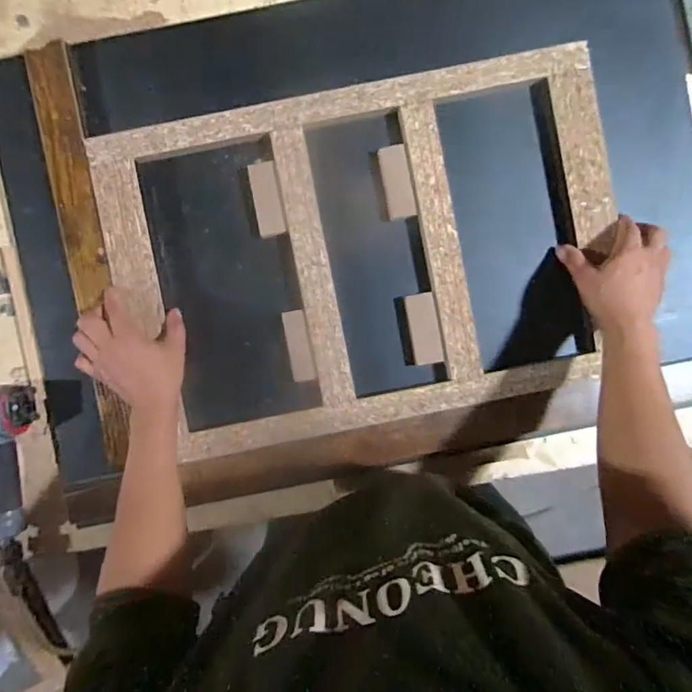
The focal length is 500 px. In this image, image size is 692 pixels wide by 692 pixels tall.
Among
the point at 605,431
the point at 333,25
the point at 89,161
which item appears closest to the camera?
the point at 605,431

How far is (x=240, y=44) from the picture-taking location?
0.599 m

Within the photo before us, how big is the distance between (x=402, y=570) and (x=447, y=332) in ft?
1.000

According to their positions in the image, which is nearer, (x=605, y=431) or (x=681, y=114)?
(x=605, y=431)

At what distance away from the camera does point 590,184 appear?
1.830 feet

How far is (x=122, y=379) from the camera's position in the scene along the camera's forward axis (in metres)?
0.503

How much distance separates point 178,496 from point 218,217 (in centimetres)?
30.7

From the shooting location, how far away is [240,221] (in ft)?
1.885

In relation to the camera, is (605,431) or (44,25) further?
(44,25)

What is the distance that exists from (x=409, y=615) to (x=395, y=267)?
0.389 m

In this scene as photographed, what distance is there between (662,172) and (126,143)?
622 millimetres

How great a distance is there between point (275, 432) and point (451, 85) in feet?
1.429

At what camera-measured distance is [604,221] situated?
55.9cm

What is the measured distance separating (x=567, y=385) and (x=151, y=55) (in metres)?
0.611

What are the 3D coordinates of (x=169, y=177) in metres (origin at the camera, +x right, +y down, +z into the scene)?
(-0.200, -0.191, 0.564)

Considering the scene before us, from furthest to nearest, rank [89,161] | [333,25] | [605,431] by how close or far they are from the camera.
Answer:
[333,25] > [89,161] > [605,431]

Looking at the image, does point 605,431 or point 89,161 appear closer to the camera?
point 605,431

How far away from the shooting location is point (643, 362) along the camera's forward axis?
0.468 meters

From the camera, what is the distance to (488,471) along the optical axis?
0.598m

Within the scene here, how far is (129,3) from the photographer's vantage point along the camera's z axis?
0.589 meters

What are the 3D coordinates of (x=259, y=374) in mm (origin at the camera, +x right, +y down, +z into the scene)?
(-99, 33, 570)

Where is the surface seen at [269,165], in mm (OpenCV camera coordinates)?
(-86, -203, 560)

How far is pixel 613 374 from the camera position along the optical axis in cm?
47.5
